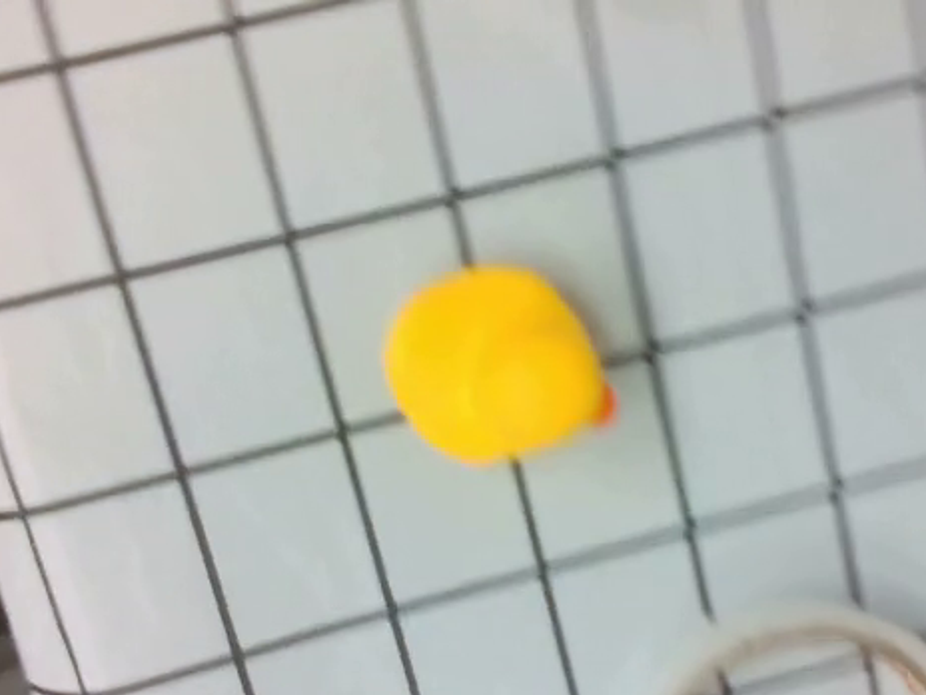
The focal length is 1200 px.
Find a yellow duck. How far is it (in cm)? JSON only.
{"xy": [491, 364], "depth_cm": 28.0}
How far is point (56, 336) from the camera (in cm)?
29.8
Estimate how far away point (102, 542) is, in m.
0.31
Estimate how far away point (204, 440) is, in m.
0.31
